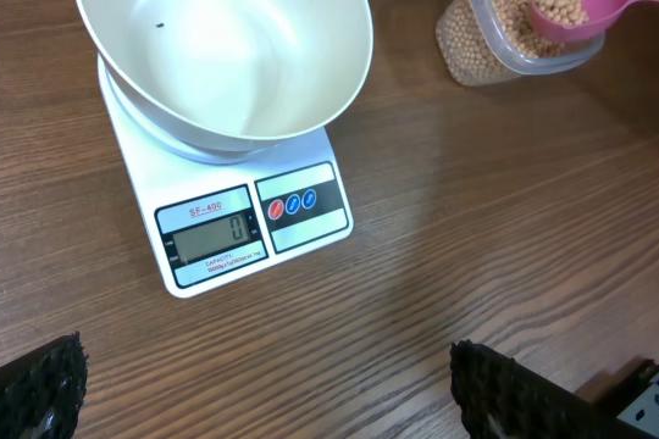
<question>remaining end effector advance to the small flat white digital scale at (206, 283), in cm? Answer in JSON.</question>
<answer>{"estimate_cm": 14.9}</answer>
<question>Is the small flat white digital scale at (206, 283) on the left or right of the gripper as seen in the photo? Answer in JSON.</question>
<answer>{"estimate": "left"}</answer>
